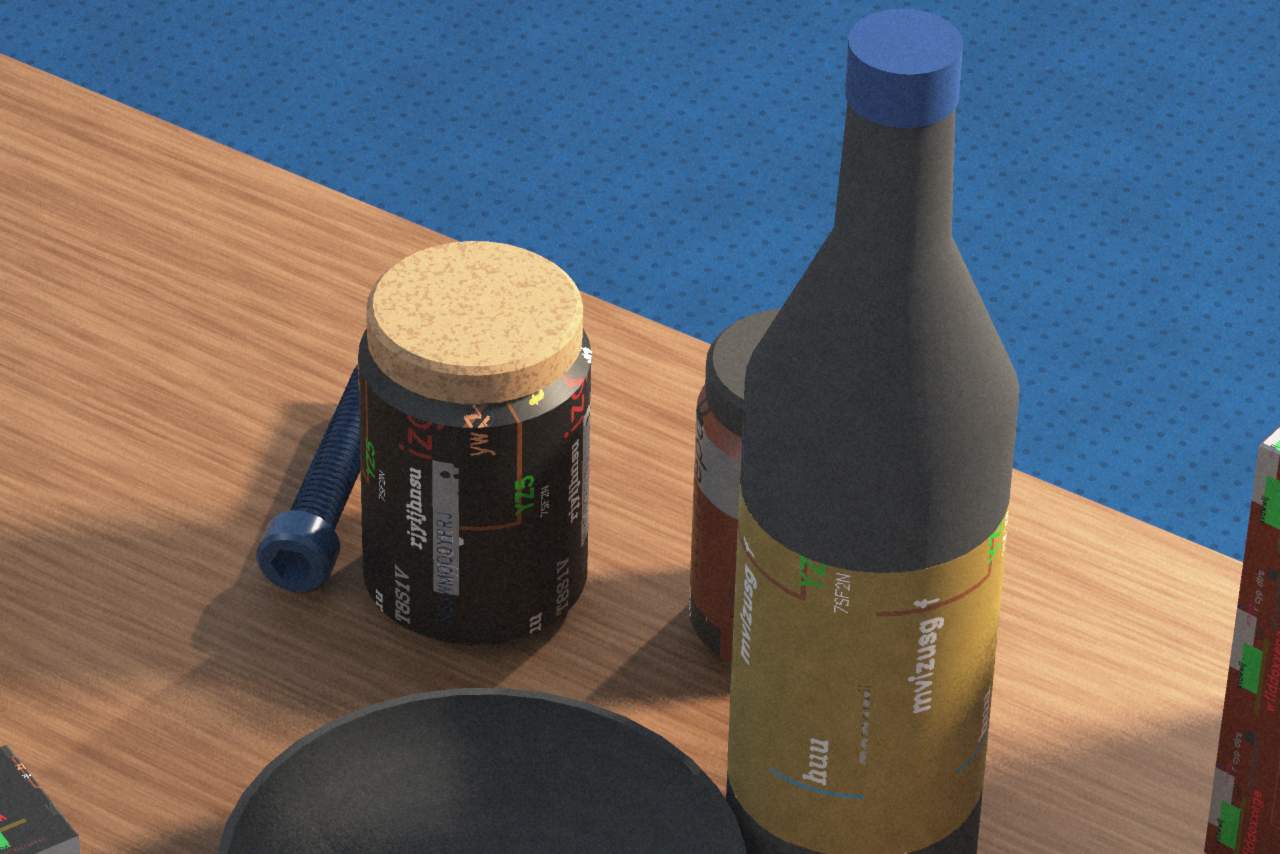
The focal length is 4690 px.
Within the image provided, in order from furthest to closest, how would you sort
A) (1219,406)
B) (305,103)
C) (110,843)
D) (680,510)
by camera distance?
(305,103) > (1219,406) > (680,510) > (110,843)

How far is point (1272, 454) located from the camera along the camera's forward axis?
1317mm

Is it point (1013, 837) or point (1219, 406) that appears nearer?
point (1013, 837)

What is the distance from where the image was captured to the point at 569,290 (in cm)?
144.3

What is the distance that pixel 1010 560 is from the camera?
5.000 ft

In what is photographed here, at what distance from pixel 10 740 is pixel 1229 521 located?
161.4 cm

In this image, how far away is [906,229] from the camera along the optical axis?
124.3 centimetres

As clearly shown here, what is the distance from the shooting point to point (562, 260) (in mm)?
3155

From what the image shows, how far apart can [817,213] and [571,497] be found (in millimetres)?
1753

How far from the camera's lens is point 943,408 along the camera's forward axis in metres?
1.266

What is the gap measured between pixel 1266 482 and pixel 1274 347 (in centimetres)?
179.1

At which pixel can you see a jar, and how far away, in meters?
(474,443), 1.427 meters

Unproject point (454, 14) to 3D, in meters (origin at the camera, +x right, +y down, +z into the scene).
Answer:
(-0.134, -0.297, 3.378)

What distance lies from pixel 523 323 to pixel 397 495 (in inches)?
2.72

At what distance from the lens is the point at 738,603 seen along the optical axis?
1338 mm

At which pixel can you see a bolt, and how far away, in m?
(317, 506), 1.509 m

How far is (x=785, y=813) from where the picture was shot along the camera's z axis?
135.8cm

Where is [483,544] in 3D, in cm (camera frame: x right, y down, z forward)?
(-4.8, 3.6, 145.3)

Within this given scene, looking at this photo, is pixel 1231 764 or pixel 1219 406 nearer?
pixel 1231 764
